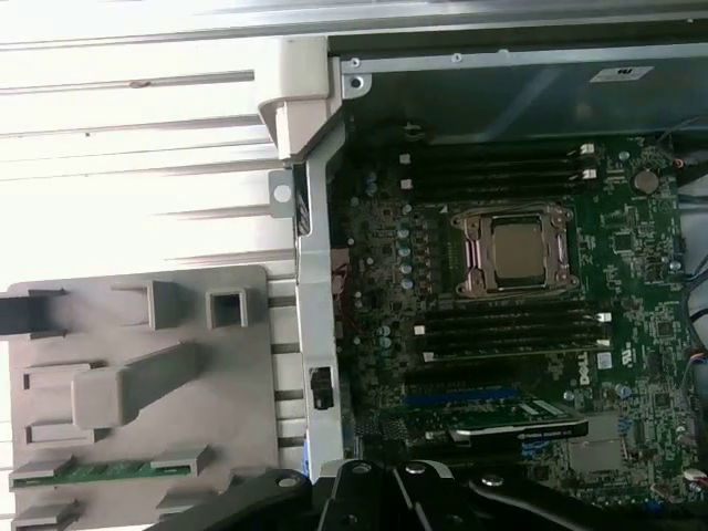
The spot at pixel x=398, y=274 closer than 0.9 meters to the lens? Reply YES or NO.

YES

Where along the depth axis is the spot at pixel x=659, y=111, counting from the camera, in meters? A rough figure will do.

0.32 meters

So how far away from us is the spot at pixel x=368, y=365 in this picture, in meters? A rough figure will do.

0.35 meters

The spot at pixel x=585, y=71 or the spot at pixel x=235, y=79, farther from camera?

the spot at pixel x=235, y=79

What distance separates the spot at pixel x=585, y=71 from the spot at pixel x=368, y=365, in meters? A rough figure will do.

0.25 meters

Is the spot at pixel x=56, y=45 less than 0.69 meters out from the lens? Reply YES or NO.

YES

What depth does the camera see the spot at pixel x=612, y=347 at, in meters? A rough figure will do.

0.36 meters

